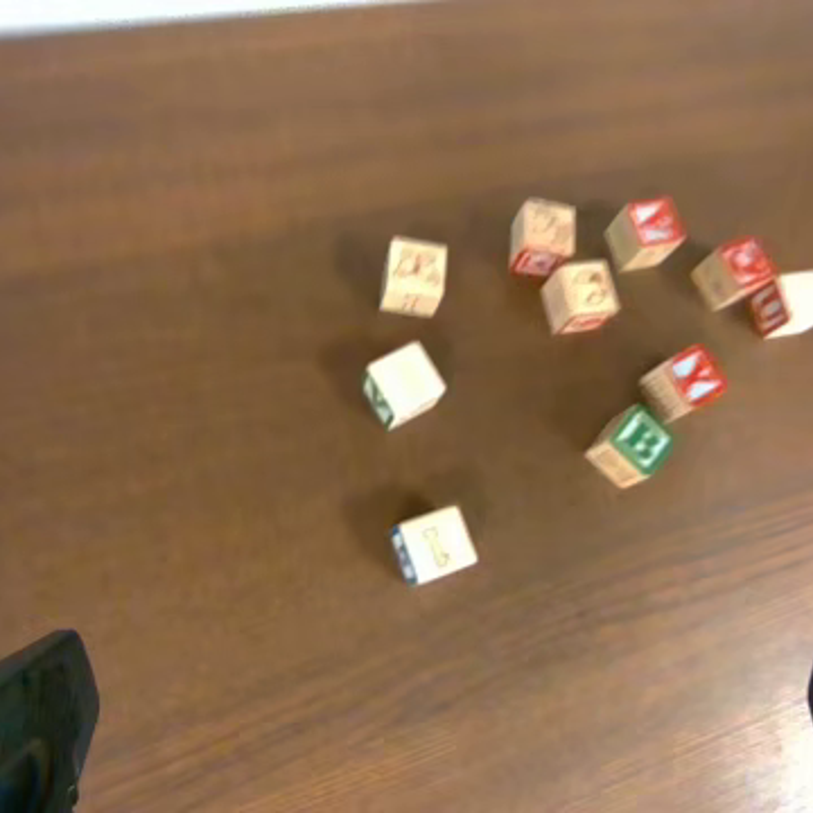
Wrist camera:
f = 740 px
Q1. To nest the green-faced cube near (x=628, y=452) onto the pale block near (x=434, y=545), which horizontal direction must the green-faced cube near (x=628, y=452) move as the camera sees it: left or right?
(A) left
(B) right
A1. A

Q2. Does a push to the right in the image carry the pale block near (x=434, y=545) away from or toward the green-faced cube near (x=628, y=452)?
(A) toward
(B) away from
A2. A

